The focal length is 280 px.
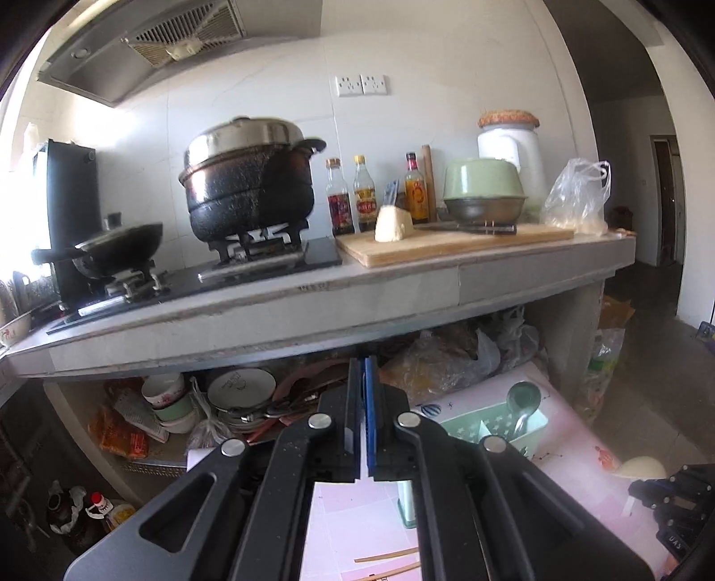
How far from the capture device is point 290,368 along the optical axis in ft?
2.421

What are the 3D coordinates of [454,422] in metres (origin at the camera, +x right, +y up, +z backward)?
(0.114, -0.144, -0.288)

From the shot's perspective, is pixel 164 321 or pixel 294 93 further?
pixel 294 93

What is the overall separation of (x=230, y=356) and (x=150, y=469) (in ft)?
1.868

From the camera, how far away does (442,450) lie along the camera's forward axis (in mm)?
65

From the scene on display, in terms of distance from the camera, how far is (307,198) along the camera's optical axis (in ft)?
1.655

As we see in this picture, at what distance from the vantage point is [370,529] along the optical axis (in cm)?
27.4

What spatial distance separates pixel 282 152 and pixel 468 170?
15.11 inches

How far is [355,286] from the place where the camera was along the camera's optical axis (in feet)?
1.112

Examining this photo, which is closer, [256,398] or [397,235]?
[397,235]

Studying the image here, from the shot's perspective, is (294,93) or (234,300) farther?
(294,93)

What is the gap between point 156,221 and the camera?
748 mm

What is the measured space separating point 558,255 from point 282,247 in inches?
21.22

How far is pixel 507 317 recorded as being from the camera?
652mm

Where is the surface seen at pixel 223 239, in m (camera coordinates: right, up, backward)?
(-0.243, 0.111, -0.446)

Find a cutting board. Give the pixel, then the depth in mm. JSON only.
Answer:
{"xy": [447, 245], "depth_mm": 367}

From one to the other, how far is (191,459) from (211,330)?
0.310m

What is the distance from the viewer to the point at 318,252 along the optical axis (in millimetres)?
490
